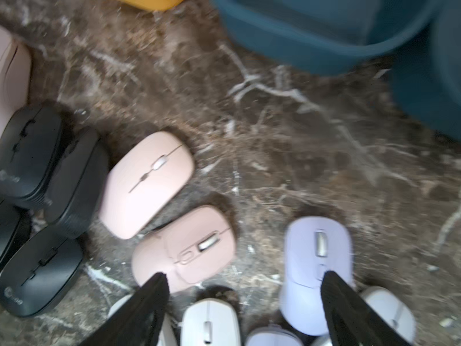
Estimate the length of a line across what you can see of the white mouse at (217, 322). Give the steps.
Physical span ≈ 5.5 cm
Edge pixels: (182, 322), (237, 322)
Span in pixels = 237 - 182 = 55 px
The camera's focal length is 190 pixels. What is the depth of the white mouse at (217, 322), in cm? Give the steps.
Depth = focal length · physical span / span in pixels = 190 · 5.5 / 55 = 19.0 cm
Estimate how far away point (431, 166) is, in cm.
18.5
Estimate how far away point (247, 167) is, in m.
0.196
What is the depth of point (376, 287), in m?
0.188
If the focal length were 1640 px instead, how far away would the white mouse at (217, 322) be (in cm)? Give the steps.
Depth = focal length · physical span / span in pixels = 1640 · 5.5 / 55 = 164.0 cm
